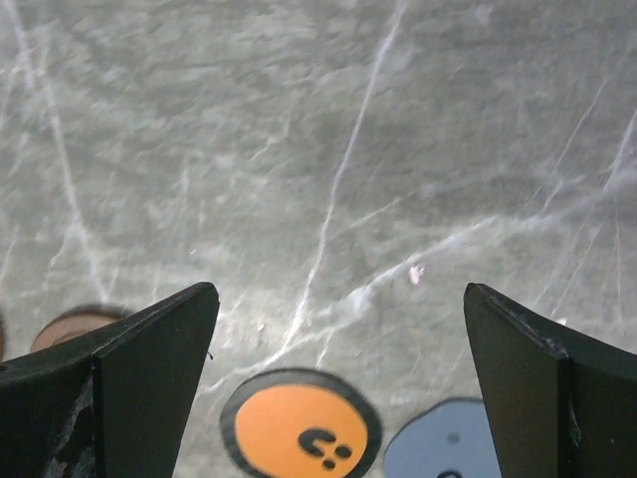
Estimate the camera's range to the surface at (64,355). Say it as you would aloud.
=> nine centimetres
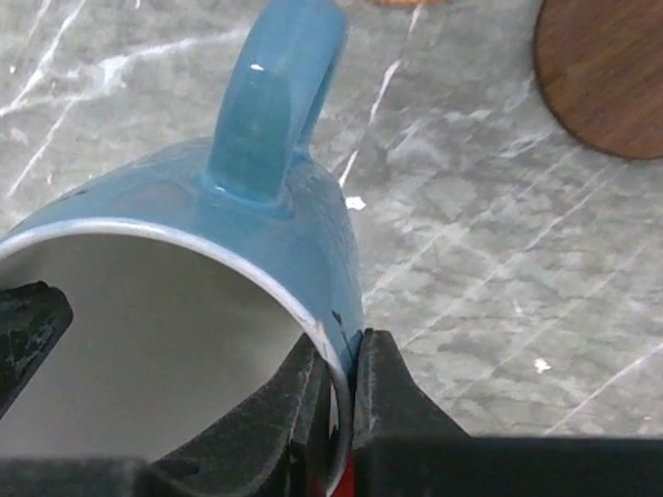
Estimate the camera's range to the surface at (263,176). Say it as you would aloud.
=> thirteen centimetres
